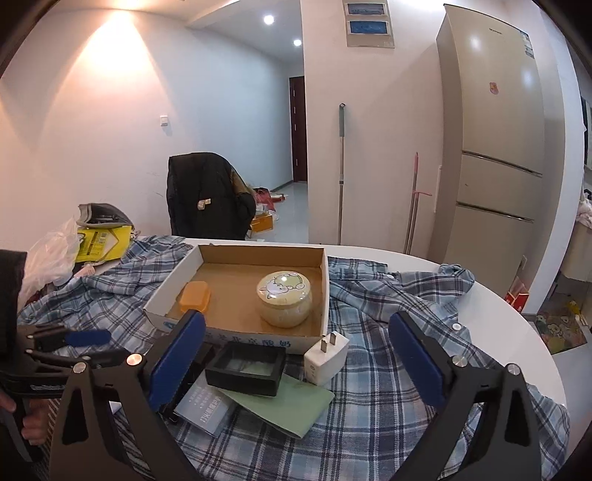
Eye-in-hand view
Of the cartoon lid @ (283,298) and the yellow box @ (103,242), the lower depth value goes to the cartoon lid.
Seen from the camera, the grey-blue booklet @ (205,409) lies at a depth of 16 cm.
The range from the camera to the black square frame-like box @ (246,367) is 21 cm.
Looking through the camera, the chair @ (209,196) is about 140 cm away.
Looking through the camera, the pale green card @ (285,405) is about 17 cm away.
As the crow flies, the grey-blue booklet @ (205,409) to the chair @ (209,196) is 141 cm.
